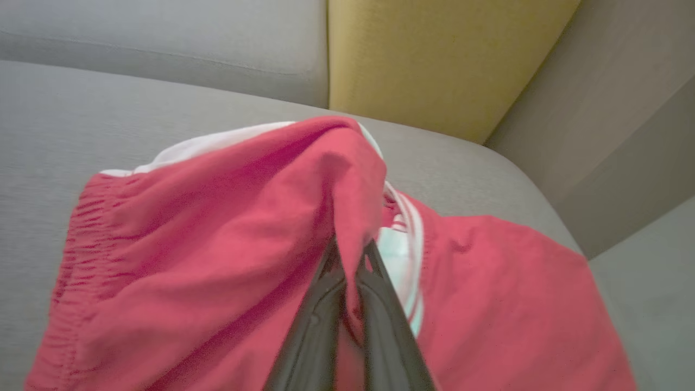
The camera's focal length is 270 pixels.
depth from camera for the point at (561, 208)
~14.4 inches
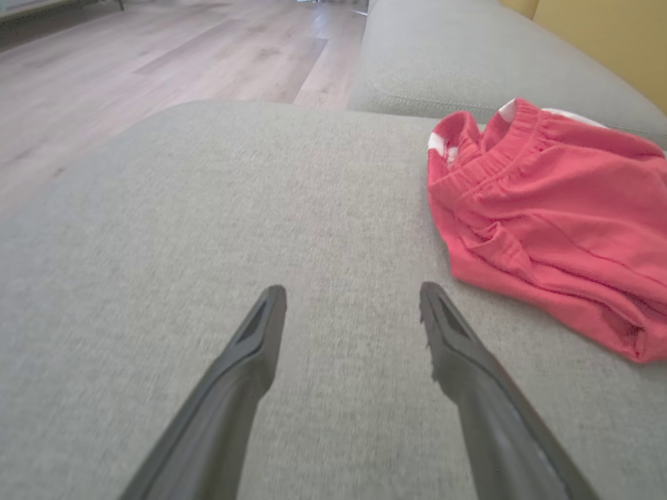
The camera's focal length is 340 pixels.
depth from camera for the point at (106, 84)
~54.3 inches
